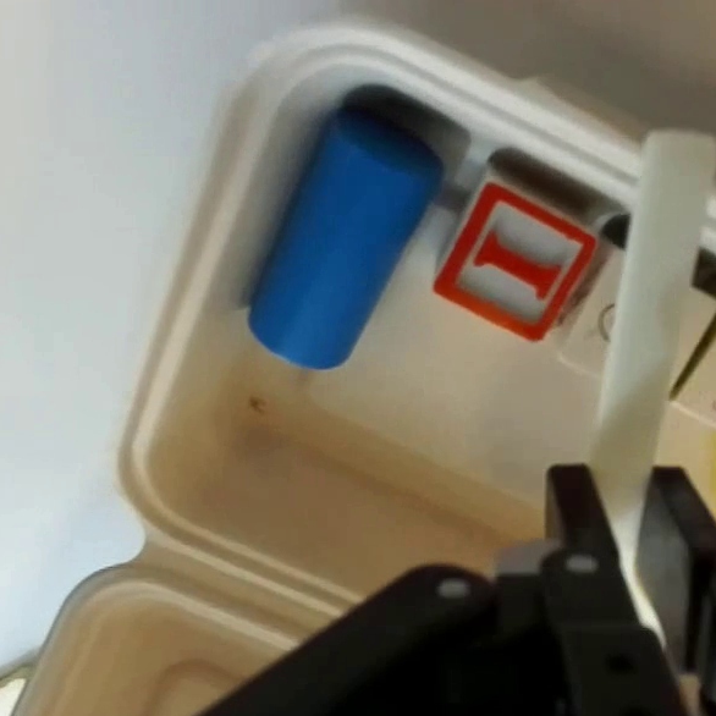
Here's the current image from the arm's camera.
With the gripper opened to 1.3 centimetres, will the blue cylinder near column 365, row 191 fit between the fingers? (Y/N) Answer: N.
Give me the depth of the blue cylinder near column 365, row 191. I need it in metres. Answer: Approx. 0.211 metres.
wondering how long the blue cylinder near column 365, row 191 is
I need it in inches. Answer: Approx. 2.6 inches.
